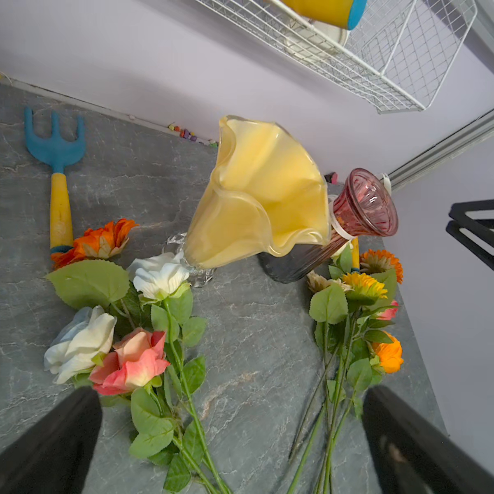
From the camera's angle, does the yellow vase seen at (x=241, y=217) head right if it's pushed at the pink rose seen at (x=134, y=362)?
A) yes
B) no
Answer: B
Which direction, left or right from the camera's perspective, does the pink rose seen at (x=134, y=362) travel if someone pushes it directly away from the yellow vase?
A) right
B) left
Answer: B
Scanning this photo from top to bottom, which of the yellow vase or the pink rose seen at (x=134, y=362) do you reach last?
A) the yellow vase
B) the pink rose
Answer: B
